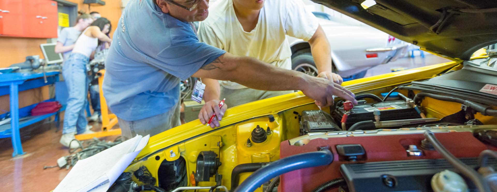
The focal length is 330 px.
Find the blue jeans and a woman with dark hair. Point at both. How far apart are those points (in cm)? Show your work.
Blue jeans: pixel (76, 93), depth ≈ 387.1 cm
Woman with dark hair: pixel (80, 80), depth ≈ 391.5 cm
Difference across the image ≈ 15.0 cm
Depth difference = 391.5 - 387.1 = 4.4 cm
Distance = sqrt(difference across the image^2 + depth difference^2) = sqrt(15.0^2 + 4.4^2) = 15.6 cm
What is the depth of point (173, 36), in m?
1.619
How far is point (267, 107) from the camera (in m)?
1.797
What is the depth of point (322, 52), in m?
2.189
